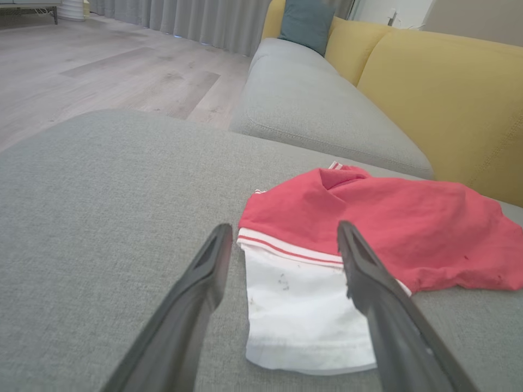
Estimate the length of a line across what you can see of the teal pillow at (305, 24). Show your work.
Actual size ≈ 43.9 cm
Endpoints: (282, 18), (328, 30)
Apparent size = sqrt((328 - 282)^2 + (30 - 18)^2) = 48 px
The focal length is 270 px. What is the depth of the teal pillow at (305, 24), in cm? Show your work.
Distance = focal length * actual size / apparent size = 270 * 43.9 / 48 = 246.9 cm
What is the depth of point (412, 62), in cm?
103.2
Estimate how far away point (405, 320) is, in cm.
6.5
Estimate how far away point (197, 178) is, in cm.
30.1
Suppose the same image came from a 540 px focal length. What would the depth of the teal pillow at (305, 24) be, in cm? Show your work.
Distance = focal length * actual size / apparent size = 540 * 43.9 / 48 = 493.9 cm
